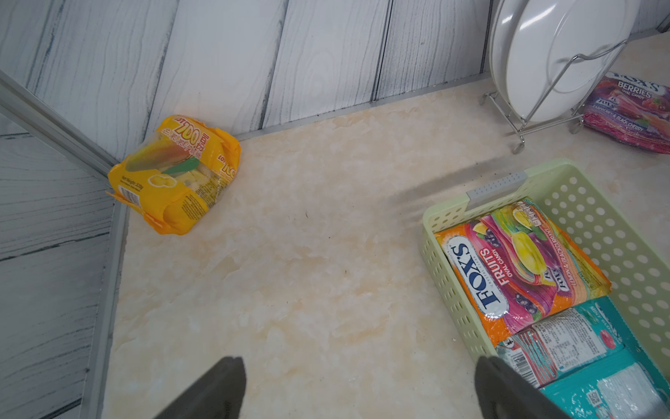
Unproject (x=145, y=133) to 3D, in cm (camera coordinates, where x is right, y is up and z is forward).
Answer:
(-33.2, 12.4, 47.5)

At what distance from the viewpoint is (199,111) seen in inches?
18.14

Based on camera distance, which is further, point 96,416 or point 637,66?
point 637,66

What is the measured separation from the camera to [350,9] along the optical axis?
38.4cm

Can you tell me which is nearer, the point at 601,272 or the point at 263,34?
the point at 601,272

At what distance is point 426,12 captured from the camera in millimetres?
405

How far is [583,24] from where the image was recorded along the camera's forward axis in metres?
0.303

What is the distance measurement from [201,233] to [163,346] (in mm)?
147

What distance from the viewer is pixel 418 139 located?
0.440 meters

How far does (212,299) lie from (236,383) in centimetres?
30.1

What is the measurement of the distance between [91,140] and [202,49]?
0.257m

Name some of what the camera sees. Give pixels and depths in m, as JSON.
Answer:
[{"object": "teal-backed packet", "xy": [607, 379], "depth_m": 0.230}]

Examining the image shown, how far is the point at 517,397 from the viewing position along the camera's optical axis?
0.064 metres

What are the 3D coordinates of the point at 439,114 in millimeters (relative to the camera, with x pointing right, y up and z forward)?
(196, 164, 461)

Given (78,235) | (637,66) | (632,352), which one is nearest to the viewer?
(632,352)

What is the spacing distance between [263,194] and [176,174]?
124 millimetres

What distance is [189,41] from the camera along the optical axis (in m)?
0.379

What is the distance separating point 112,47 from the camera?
370 millimetres
